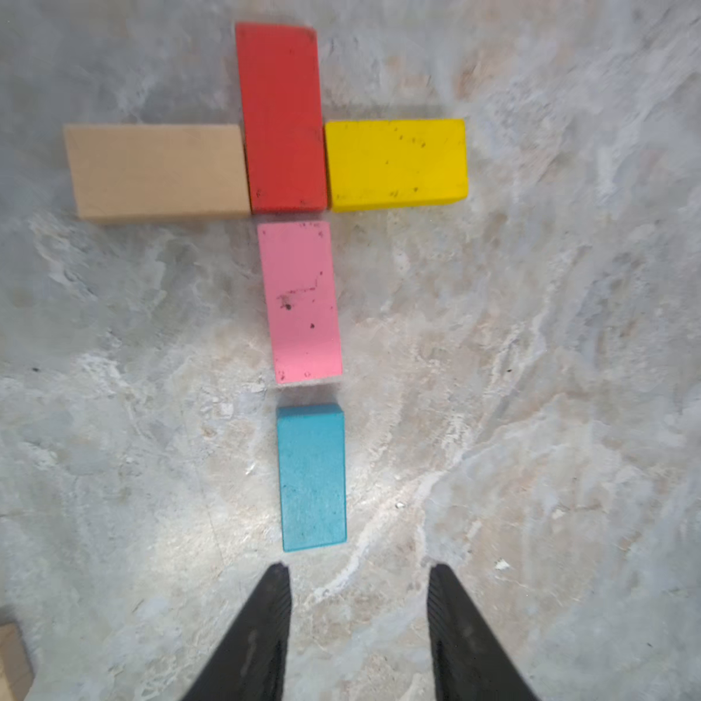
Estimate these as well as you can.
**Question:** Q: lateral offset of the bare wood block at <149, 171> from the end effector's fingertips.
**Answer:** left by 7.7 centimeters

**Question:** Estimate how far the teal block at <308, 427> sits to the left or right of the gripper tips.
**Answer:** left by 2.3 centimeters

**Question:** tcp to the teal block at <308, 427> along the approach axis, how far
**Answer:** 7.6 centimeters

**Question:** Which one is less far from the gripper tips: the pink block at <297, 264> or the red block at <277, 52>?
**Answer:** the pink block

**Question:** What is the forward (approach-axis) distance from the jaw tips to the bare wood block at <149, 171>?
**Answer:** 9.2 centimeters

